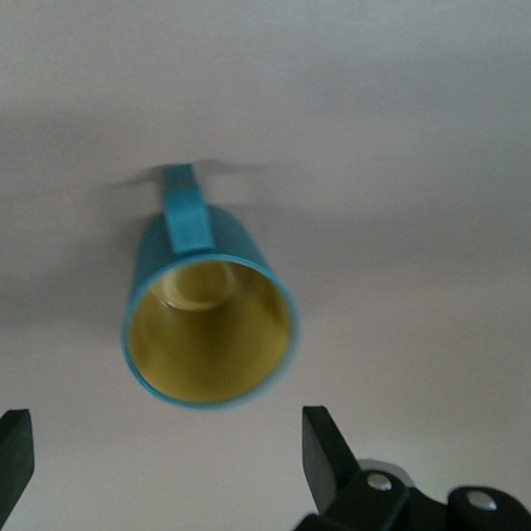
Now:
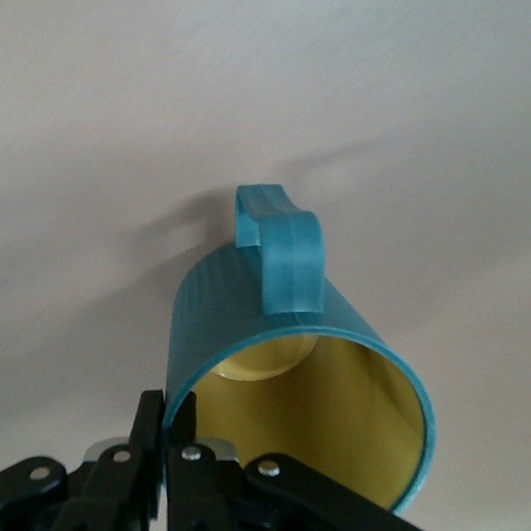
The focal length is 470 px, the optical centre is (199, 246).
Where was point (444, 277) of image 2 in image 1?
[468, 202]
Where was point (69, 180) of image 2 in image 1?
[201, 32]
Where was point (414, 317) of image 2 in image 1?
[435, 231]
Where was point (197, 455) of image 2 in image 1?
on the gripper
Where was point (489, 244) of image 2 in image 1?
[509, 184]
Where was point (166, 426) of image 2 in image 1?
on the gripper
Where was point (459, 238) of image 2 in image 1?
[488, 172]
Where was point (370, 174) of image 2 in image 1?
[438, 97]
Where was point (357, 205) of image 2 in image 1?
[421, 120]
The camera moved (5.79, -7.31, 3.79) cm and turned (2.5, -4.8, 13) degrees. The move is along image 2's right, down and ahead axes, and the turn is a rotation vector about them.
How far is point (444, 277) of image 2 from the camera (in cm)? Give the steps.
Same point in image 1: (468, 202)
Lens distortion: small
Corrected for the turn = (468, 202) rotated by (-2.5, 4.8, -13) degrees = (505, 154)
Shift in y = 154 - 277 = -123 px
Pixels from centre = 154 - 246 = -92 px
Depth = (focal length * move down - pixels from centre * move ahead) / shift = (470 * (-7.31) - (-92) * 3.79) / (-123) = (-3435.7 - (-348.68)) / (-123) = -3087.02 / (-123) = 25.1 cm
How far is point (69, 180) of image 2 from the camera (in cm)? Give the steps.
Same point in image 1: (201, 32)
Lens distortion: small
Corrected for the turn = (201, 32) rotated by (-2.5, 4.8, -13) degrees = (195, 57)
Shift in x = 195 - 69 = 126 px
Pixels from centre = 195 - 199 = -4 px
Depth = (focal length * move right - pixels from centre * move ahead) / shift = (470 * 5.79 - (-4) * 3.79) / 126 = (2721.3 - (-15.16)) / 126 = 2736.46 / 126 = 21.7 cm
